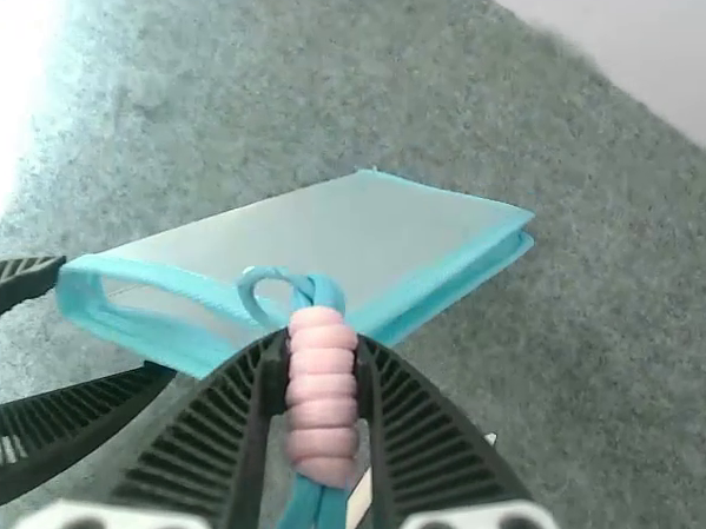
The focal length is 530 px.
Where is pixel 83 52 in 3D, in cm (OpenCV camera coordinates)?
(-19.1, -15.0, 37.5)

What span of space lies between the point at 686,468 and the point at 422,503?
13.10 inches

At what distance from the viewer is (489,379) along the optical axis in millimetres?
342

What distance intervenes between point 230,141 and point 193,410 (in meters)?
0.294

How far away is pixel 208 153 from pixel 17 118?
0.434 feet

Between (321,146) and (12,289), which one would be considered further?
(321,146)

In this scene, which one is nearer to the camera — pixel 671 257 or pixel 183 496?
pixel 183 496

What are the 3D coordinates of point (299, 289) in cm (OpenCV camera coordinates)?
(-1.5, 0.7, 14.7)

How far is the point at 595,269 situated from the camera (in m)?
0.368

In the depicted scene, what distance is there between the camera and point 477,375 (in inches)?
13.49

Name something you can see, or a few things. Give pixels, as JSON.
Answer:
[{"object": "pouch", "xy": [322, 248]}]

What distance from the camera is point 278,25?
1.286ft

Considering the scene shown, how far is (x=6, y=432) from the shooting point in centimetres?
17.0

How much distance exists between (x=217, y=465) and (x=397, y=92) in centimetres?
33.9

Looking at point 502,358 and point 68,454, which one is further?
point 502,358

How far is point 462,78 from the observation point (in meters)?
0.392

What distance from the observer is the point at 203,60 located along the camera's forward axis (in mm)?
380

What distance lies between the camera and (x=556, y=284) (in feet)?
1.191
